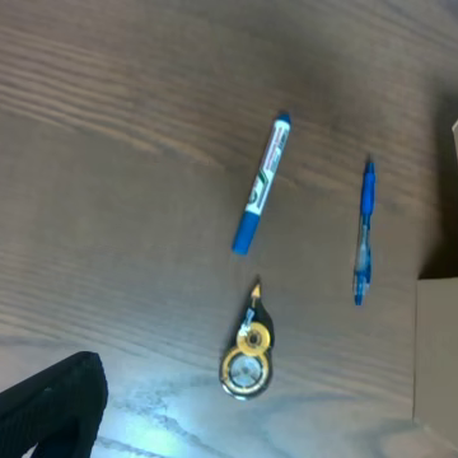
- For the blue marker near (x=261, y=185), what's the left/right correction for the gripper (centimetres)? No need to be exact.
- 3 centimetres left, approximately.
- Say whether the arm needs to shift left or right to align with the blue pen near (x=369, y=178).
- It's right for the blue pen near (x=369, y=178).
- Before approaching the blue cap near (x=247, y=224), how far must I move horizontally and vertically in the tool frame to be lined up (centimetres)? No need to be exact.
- The sideways and vertical offset from the gripper's axis to the blue cap near (x=247, y=224) is 4 centimetres left and 9 centimetres down.
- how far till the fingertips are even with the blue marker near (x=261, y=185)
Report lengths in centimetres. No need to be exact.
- Roughly 29 centimetres.
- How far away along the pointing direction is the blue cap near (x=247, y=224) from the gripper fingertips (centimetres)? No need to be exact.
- Roughly 27 centimetres ahead of the tips.
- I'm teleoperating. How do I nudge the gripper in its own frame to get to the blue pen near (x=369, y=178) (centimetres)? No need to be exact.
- It's 8 centimetres right, 6 centimetres down and 32 centimetres forward in the gripper's frame.
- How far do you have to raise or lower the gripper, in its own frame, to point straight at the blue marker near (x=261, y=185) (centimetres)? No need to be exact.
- Move the gripper 6 centimetres down.
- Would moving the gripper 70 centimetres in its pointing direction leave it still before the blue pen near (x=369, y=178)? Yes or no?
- No.
